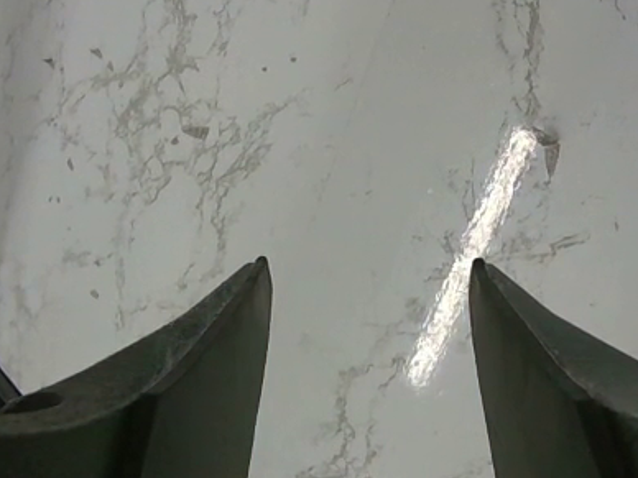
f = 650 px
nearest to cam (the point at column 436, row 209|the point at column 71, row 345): the point at column 436, row 209
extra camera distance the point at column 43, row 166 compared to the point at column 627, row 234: 28.1 centimetres
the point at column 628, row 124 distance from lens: 26.1 centimetres
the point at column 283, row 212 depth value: 38.7 centimetres
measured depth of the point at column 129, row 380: 8.6 centimetres
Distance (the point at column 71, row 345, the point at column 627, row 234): 43.8 centimetres
